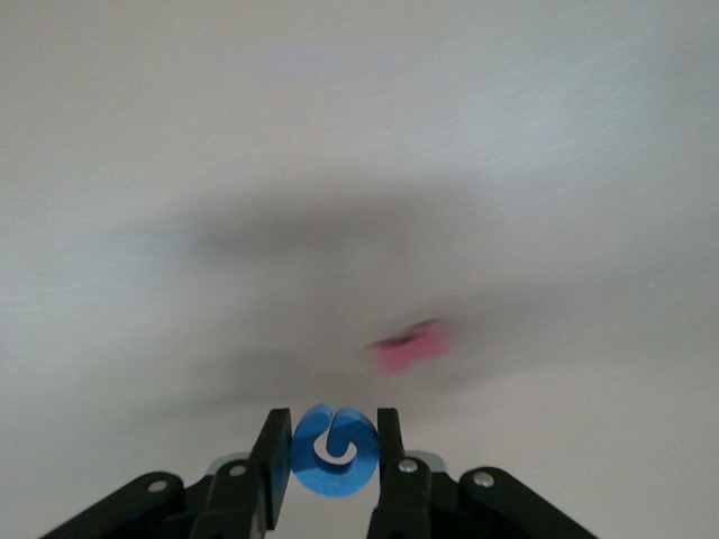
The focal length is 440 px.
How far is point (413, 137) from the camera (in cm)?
18.6
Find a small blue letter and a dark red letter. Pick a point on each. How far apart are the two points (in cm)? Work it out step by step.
Small blue letter: at (333, 451), depth ~ 14.6 cm
Dark red letter: at (411, 347), depth ~ 20.4 cm
Offset in the image plane ~ 4.2 cm
Depth offset = 20.4 - 14.6 = 5.8 cm
Distance = sqrt(offset in the image plane**2 + depth offset**2) = sqrt(4.2**2 + 5.8**2) = 7.2 cm
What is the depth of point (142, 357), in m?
0.22
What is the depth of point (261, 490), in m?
0.11
